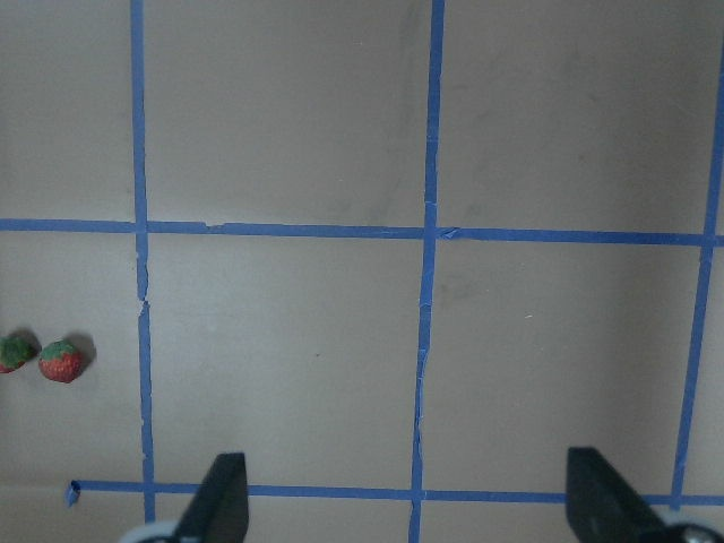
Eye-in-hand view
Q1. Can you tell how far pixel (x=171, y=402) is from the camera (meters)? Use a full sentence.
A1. Pixel (x=171, y=402) appears at a camera distance of 0.463 meters.

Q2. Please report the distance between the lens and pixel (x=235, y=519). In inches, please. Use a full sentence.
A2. Along the camera's viewing axis, pixel (x=235, y=519) is 5.2 inches out.

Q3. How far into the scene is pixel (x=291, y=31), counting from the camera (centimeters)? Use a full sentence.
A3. Seen from the camera, pixel (x=291, y=31) lies at a depth of 42.0 centimeters.

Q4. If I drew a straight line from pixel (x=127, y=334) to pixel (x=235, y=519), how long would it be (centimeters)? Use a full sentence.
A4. Pixel (x=127, y=334) and pixel (x=235, y=519) sit about 36.5 centimeters from each other.

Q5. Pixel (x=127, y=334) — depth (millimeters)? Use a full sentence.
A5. The camera is separated from pixel (x=127, y=334) by 454 millimeters.

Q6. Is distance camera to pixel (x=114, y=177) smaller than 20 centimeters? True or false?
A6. false

